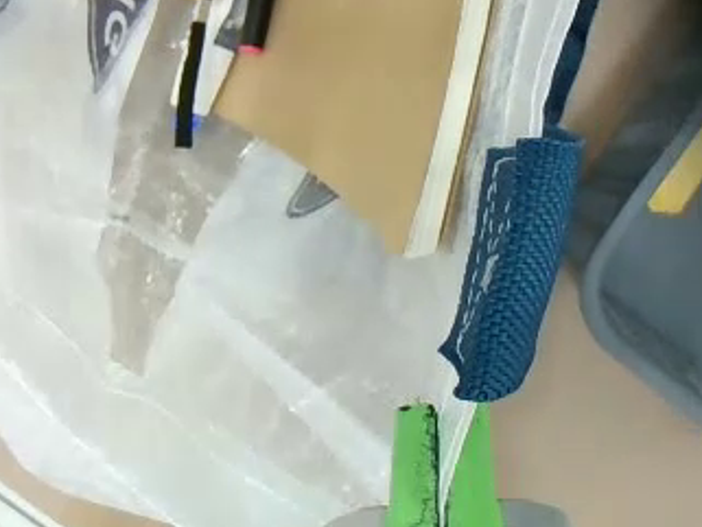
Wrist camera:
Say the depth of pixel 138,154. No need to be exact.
33 cm
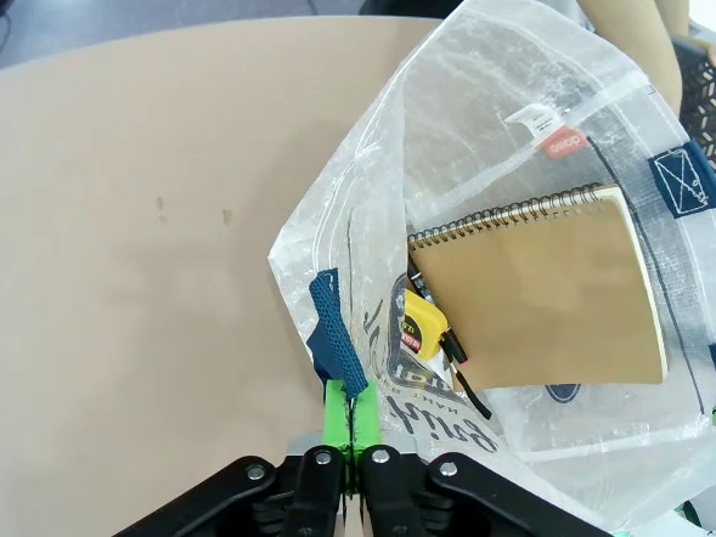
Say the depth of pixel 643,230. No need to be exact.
21 cm
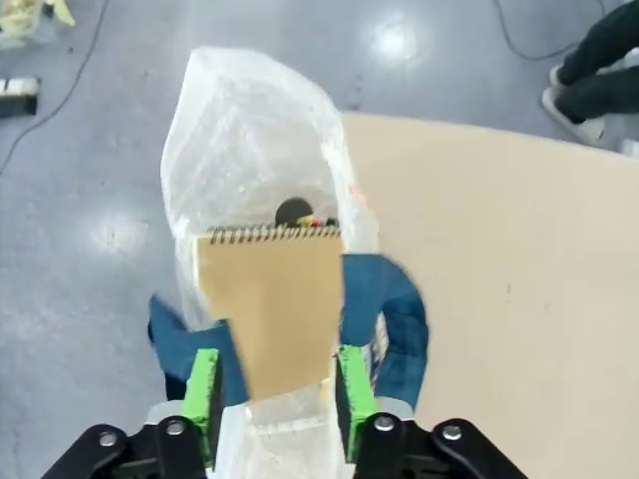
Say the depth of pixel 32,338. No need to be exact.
144 cm
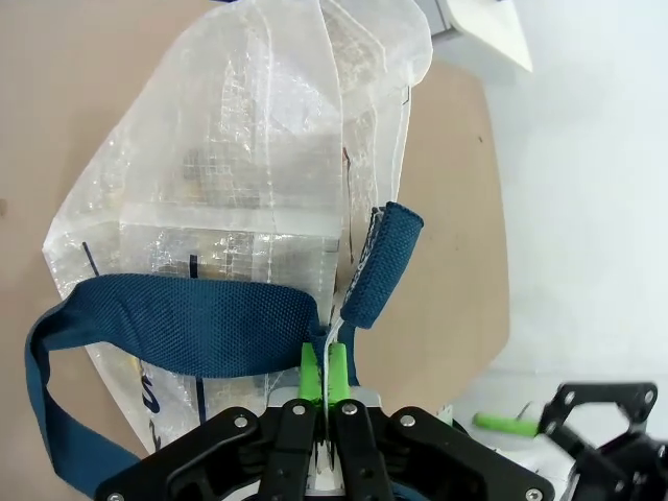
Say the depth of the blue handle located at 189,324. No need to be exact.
14 cm
